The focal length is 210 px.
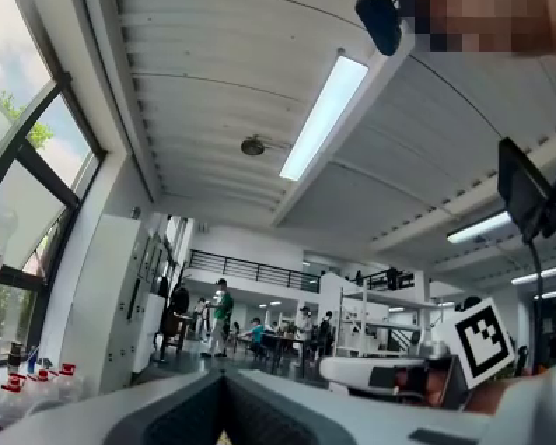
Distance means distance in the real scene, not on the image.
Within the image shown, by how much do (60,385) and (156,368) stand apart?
1.748 metres

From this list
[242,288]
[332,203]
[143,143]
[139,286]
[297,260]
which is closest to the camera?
[139,286]

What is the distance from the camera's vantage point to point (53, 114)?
40.76 inches

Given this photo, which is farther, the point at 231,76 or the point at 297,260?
the point at 297,260

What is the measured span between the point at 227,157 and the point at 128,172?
1.123m

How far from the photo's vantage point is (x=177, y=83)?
5.131 feet

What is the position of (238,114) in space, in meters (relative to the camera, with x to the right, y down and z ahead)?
(-0.317, -0.999, 1.875)

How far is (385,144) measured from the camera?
6.741ft

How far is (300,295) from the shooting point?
5.075 m

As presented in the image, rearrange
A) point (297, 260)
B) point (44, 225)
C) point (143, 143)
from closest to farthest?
1. point (44, 225)
2. point (143, 143)
3. point (297, 260)

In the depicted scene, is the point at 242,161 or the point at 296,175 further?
the point at 242,161

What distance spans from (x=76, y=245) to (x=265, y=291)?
13.334ft

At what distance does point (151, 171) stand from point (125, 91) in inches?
47.96

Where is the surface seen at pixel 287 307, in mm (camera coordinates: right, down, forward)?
(304, 2093, 5070)

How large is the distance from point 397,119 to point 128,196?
9.115 ft

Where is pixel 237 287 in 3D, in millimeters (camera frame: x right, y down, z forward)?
(-901, 1482, 4615)

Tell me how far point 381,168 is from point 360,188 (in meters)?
0.402

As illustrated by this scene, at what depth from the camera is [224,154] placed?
2.344m

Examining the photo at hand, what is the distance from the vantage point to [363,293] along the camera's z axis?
2.926m

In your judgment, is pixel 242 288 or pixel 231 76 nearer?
pixel 231 76

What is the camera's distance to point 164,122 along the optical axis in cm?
191.2

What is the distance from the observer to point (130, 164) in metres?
1.996

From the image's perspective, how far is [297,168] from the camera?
197.3 cm
